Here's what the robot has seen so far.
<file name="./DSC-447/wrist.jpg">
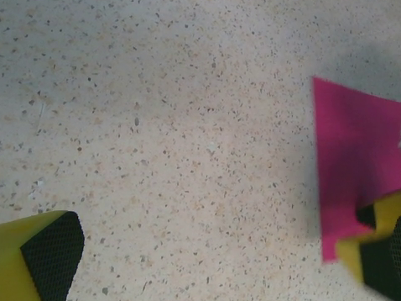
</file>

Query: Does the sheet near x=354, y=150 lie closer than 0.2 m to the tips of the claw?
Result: No
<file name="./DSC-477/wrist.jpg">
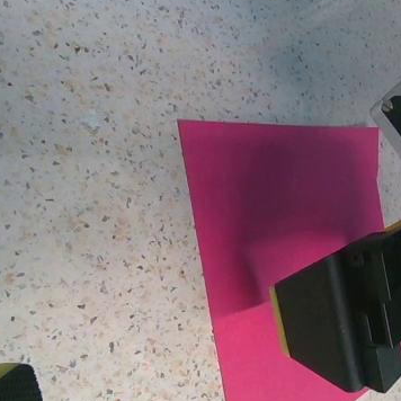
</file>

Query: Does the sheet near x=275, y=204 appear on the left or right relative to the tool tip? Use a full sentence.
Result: With the gripper as reference, the sheet near x=275, y=204 sits to the right.
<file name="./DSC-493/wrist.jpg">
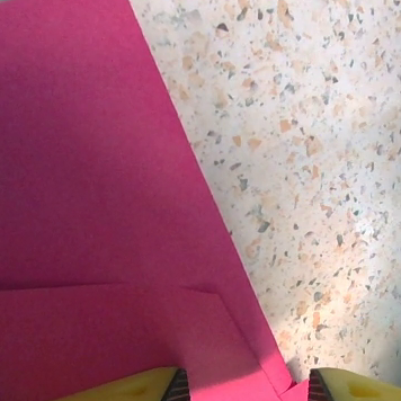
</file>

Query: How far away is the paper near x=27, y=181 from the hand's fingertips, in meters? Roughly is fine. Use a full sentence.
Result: From the fingertips, the distance to the paper near x=27, y=181 comes to 0.06 m.
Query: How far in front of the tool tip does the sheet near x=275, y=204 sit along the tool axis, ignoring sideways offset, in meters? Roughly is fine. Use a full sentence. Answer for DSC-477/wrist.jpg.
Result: The sheet near x=275, y=204 lies ahead of the gripper tips, along the gripper axis, by 0.17 m.
